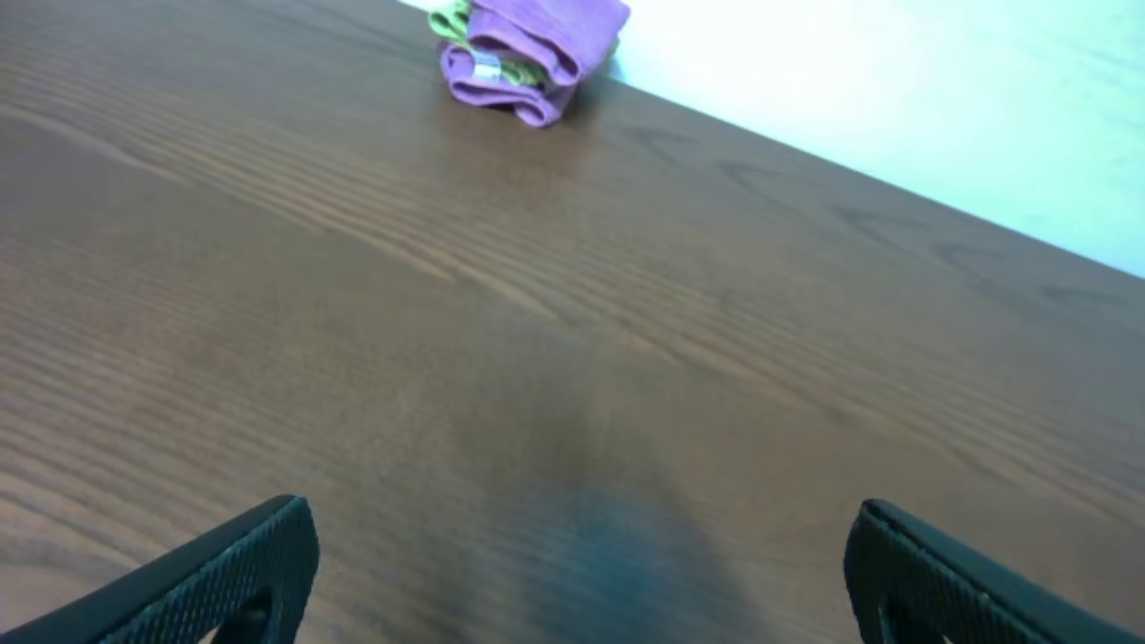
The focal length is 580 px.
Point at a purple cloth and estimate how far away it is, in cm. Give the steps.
Pixel: (539, 106)
Edges: (442, 67), (562, 110)
Size in pixels = √((562 − 442)² + (110 − 67)²) = 127 px
Real size ≈ 9.9 cm
Distance from the camera = focal length × real size ÷ size in pixels = 580 × 9.9 ÷ 127 = 45.2 cm
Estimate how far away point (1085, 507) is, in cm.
33.5
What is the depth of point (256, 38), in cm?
45.2
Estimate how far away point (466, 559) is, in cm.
22.3
